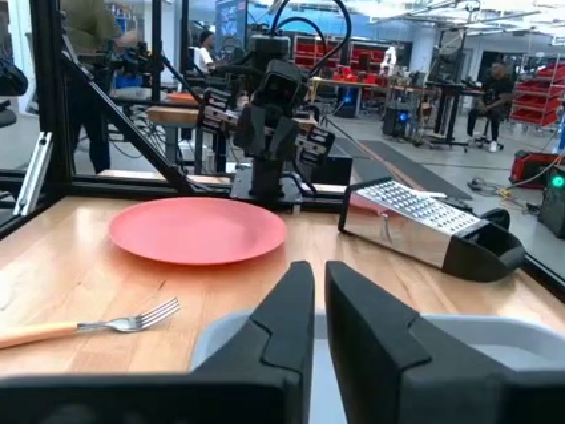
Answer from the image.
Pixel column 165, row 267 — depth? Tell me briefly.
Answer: In this image, the depth of pixel column 165, row 267 is roughly 525 millimetres.
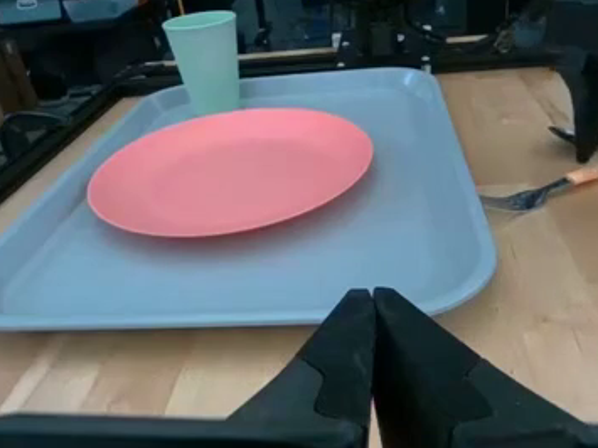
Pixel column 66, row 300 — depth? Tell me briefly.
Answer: In this image, the depth of pixel column 66, row 300 is roughly 371 millimetres.
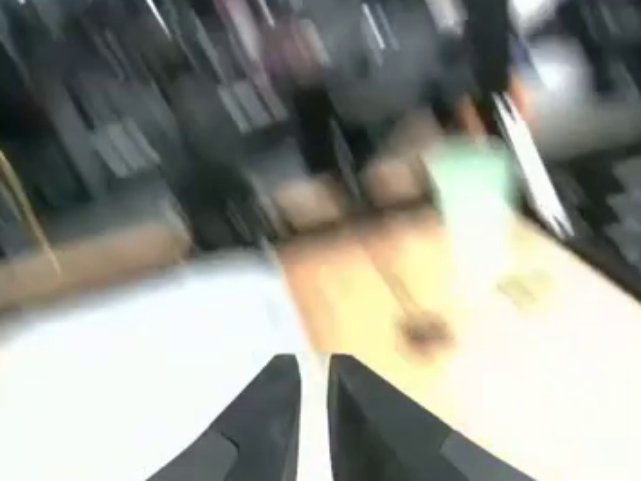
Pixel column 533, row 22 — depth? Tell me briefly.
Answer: In this image, the depth of pixel column 533, row 22 is roughly 912 millimetres.
